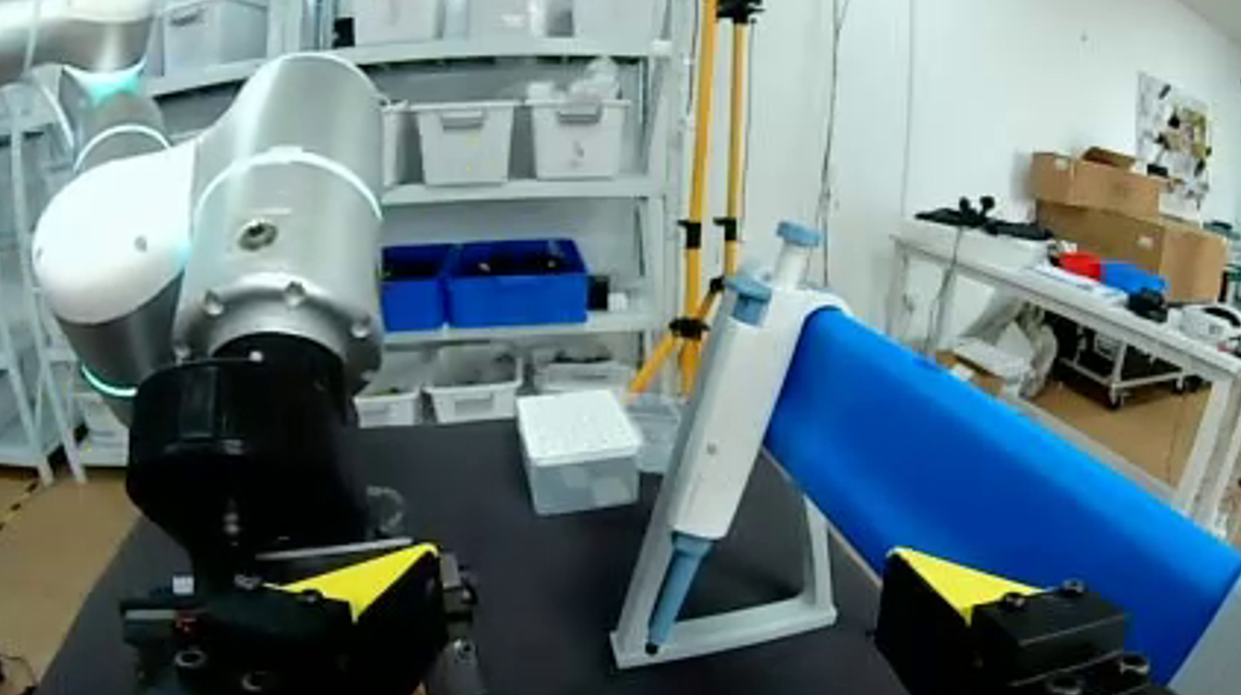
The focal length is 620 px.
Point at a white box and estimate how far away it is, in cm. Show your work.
Position in the image: (579, 438)
Edges: (527, 457), (641, 443)
Apparent size = sqrt((641 - 527)**2 + (457 - 443)**2) = 115 px
Actual size ~ 10.4 cm
Depth = focal length * actual size / apparent size = 620 * 10.4 / 115 = 56.1 cm
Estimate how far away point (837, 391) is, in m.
0.23
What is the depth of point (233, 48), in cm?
140.2
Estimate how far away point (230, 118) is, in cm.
24.3
